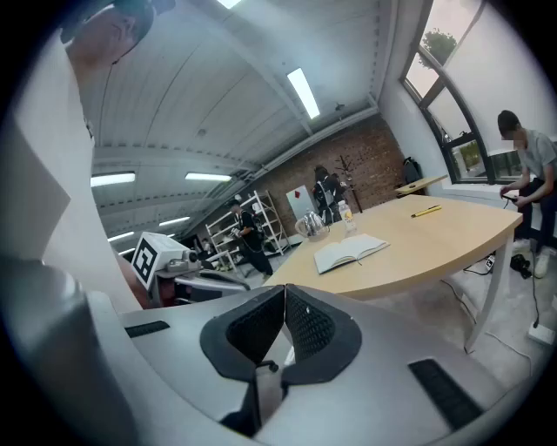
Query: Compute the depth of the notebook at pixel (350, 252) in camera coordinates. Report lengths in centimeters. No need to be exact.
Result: 46 cm, roughly.
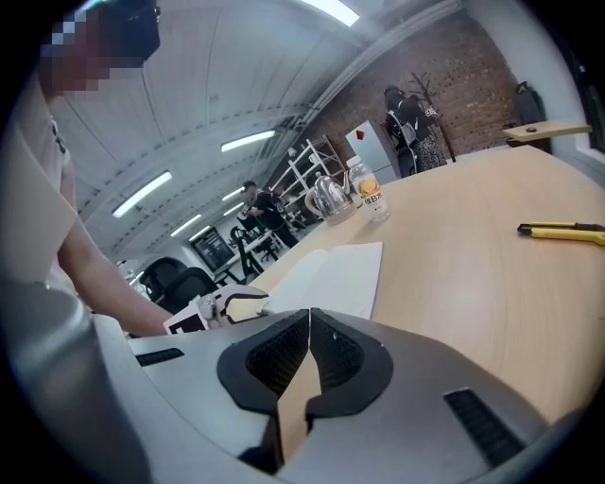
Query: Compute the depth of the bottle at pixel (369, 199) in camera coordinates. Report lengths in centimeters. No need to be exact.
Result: 37 cm, roughly.
